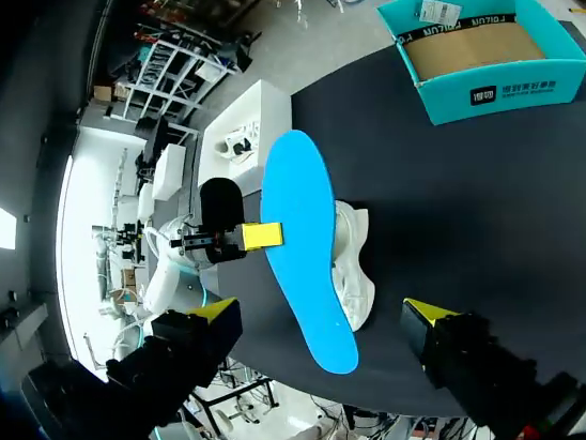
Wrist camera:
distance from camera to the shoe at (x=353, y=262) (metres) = 0.426
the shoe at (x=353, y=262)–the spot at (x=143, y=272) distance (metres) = 4.370
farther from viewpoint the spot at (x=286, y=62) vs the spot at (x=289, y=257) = spot at (x=286, y=62)
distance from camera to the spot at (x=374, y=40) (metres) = 1.309
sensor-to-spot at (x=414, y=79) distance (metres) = 0.276
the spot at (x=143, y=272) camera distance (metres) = 3.498
